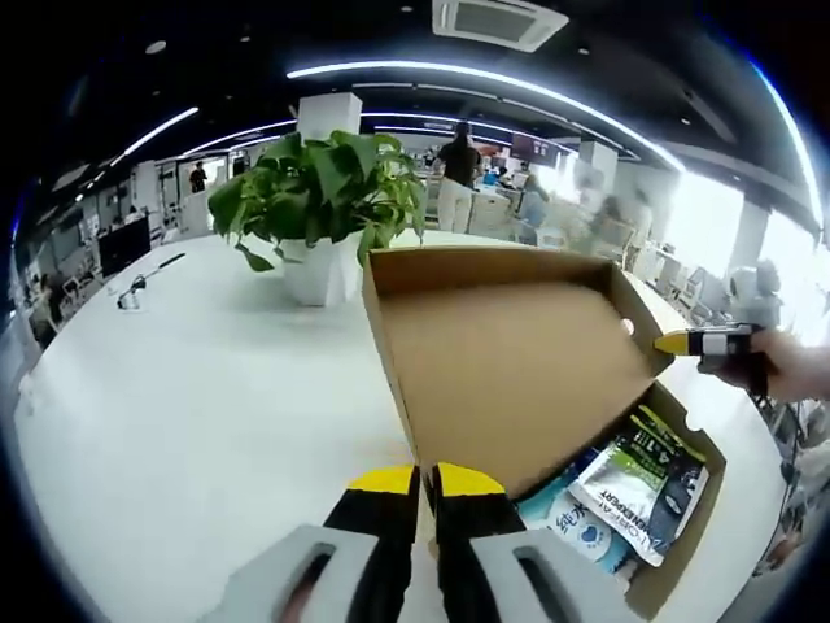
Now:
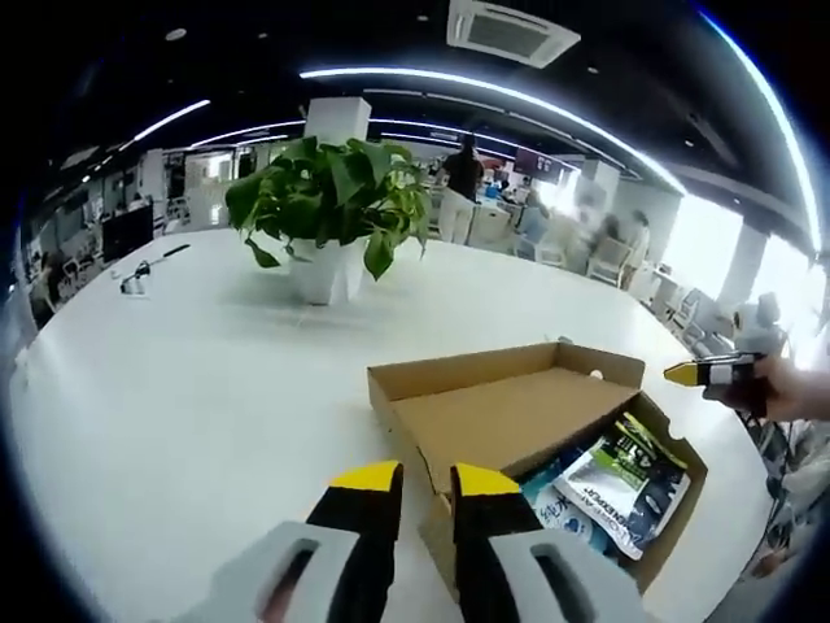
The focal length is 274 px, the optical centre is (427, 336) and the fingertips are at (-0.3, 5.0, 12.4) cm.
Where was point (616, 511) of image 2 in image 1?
[636, 515]
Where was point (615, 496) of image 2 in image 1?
[634, 498]
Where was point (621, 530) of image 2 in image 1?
[641, 535]
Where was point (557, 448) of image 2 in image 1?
[571, 450]
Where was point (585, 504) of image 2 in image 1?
[603, 510]
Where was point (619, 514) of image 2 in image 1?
[638, 518]
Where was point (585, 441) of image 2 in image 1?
[600, 440]
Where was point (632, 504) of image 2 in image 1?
[651, 506]
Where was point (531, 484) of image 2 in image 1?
[546, 491]
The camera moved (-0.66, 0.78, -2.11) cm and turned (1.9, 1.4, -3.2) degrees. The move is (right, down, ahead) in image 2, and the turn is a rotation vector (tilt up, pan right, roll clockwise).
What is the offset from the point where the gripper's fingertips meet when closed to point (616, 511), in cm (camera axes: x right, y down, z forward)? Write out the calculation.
In image 1: (636, 515)
Lens distortion: too large to triangulate
Depth ≈ 15.8 cm
Right of the camera ≈ 16.5 cm
Down from the camera ≈ 15.1 cm
Offset = (right, down, depth) − fingertips = (16.5, 15.1, 15.8) − (-0.3, 5.0, 12.4) = (16.8, 10.1, 3.4) cm
Between the fingers? no
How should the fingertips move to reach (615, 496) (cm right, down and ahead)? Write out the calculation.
In image 1: (634, 498)
Lens distortion: too large to triangulate
Depth ≈ 17.2 cm
Right of the camera ≈ 17.0 cm
Down from the camera ≈ 14.4 cm
Offset = (right, down, depth) − fingertips = (17.0, 14.4, 17.2) − (-0.3, 5.0, 12.4) = (17.3, 9.4, 4.8) cm
Between the fingers? no
